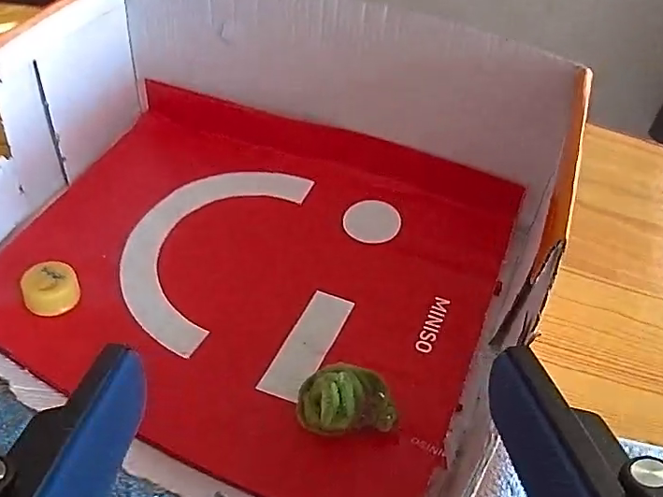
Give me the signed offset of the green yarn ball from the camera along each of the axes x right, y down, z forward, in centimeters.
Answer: 1.2, 7.3, 20.7
